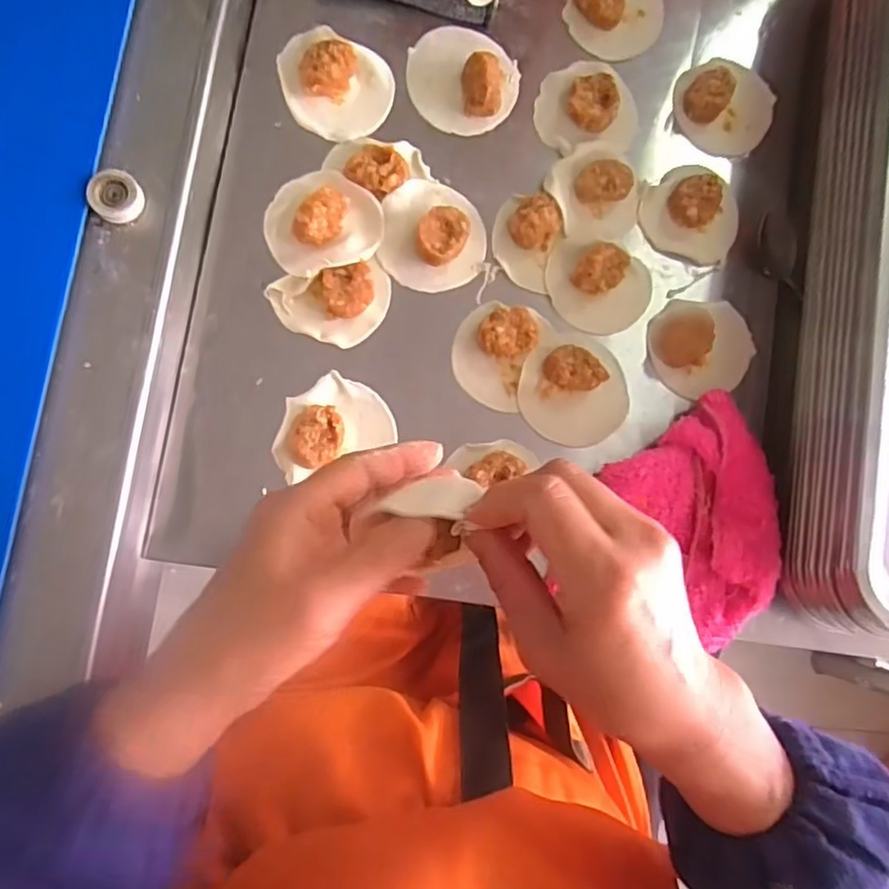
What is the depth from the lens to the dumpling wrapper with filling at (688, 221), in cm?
49.5
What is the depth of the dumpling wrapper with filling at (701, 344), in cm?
48.5
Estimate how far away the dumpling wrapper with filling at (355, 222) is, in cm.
44.2
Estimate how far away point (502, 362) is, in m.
0.45
